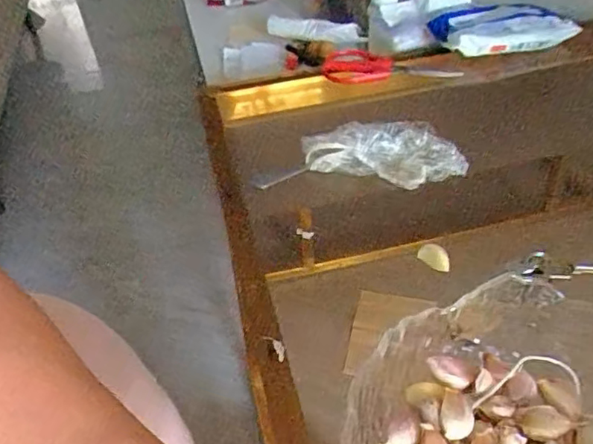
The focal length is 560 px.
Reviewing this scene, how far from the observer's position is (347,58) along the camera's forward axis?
713 millimetres

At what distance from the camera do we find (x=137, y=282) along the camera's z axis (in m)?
1.000

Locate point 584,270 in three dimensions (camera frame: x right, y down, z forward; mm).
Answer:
(227, 38, 439)

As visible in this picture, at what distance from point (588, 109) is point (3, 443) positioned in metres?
0.784

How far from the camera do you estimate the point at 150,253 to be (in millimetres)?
1079

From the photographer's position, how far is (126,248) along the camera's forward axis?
1067 mm

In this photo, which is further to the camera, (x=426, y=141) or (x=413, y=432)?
(x=426, y=141)

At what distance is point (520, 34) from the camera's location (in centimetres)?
69.7

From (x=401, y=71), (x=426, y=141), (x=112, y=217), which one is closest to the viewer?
(x=426, y=141)

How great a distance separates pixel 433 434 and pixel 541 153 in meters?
0.638

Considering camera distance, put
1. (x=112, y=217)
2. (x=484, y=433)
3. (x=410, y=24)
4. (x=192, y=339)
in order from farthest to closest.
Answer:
(x=112, y=217), (x=192, y=339), (x=410, y=24), (x=484, y=433)

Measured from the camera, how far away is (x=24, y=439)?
0.229 metres

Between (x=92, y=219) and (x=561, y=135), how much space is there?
2.905 ft

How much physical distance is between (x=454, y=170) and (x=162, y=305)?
612 millimetres

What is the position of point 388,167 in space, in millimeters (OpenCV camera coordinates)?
(87, -52, 525)

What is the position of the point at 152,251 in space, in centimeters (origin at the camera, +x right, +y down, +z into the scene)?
(-28.5, 5.8, 110.2)

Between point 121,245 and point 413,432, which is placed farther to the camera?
point 121,245

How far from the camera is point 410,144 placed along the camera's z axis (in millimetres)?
549

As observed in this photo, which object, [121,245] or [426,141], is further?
[121,245]

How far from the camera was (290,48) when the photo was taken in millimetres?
840

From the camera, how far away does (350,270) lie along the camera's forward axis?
95.5 centimetres

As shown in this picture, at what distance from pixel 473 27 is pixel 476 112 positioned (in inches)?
4.63

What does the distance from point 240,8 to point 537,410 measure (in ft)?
2.834
